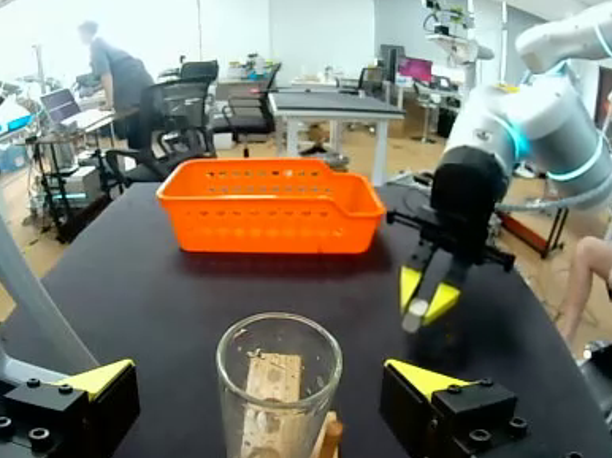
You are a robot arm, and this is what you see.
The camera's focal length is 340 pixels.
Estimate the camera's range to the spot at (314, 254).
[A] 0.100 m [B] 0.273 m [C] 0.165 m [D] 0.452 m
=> [D]
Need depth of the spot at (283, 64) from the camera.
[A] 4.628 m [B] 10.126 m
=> [A]
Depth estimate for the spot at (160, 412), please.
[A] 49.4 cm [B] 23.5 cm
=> [B]
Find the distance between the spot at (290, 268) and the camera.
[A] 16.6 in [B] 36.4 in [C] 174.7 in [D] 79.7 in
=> [A]
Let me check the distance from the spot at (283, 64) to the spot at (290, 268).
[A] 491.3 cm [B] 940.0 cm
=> [A]
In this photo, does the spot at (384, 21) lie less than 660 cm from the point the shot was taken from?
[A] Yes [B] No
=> [A]
